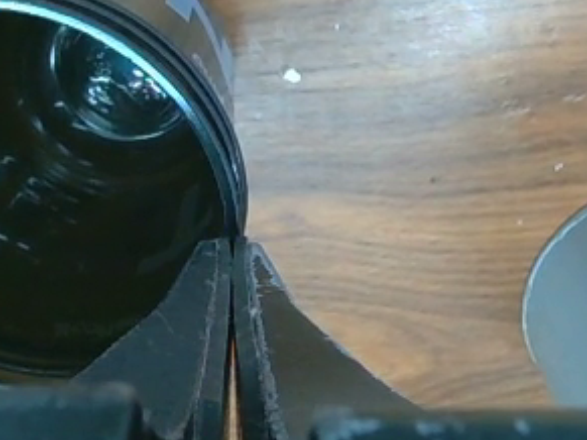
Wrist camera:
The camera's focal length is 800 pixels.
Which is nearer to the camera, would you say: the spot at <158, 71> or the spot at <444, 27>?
the spot at <158, 71>
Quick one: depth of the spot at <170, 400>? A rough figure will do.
8 cm
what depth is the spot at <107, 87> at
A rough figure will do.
21 cm
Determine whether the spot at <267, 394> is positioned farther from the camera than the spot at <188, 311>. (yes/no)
no
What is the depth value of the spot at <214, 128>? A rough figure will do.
14 cm
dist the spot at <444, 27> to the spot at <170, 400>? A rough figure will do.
19 cm
